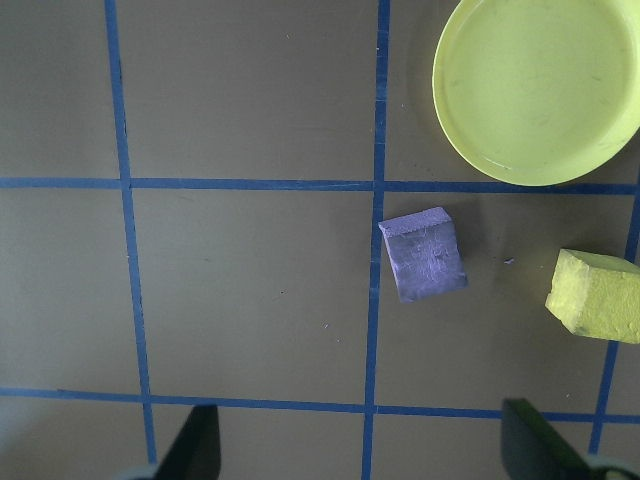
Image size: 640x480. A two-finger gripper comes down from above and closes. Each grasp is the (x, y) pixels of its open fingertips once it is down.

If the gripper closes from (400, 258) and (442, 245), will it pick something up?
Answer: No

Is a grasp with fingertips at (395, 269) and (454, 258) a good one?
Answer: No

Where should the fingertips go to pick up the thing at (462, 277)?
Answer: [[378, 262], [465, 241]]

